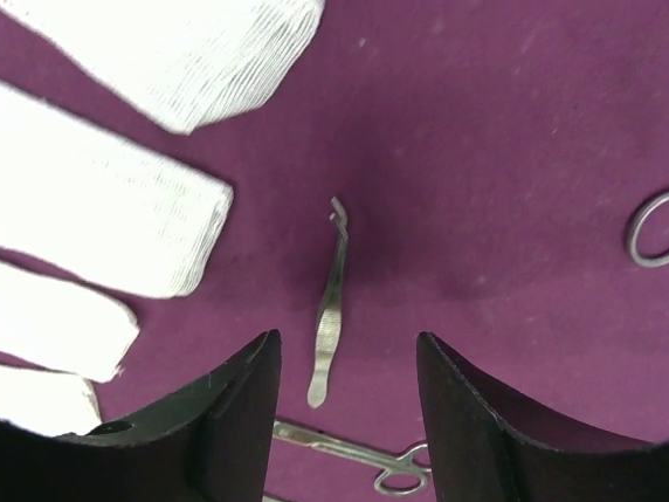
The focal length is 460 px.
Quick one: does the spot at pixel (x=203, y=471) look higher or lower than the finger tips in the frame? lower
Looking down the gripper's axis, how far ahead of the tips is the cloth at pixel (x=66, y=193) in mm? 20
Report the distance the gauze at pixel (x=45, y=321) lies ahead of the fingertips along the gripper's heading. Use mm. 10
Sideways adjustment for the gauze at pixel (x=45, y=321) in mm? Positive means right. -105
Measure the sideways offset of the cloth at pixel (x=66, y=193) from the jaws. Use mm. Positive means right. -79
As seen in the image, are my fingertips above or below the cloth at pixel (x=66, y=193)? below
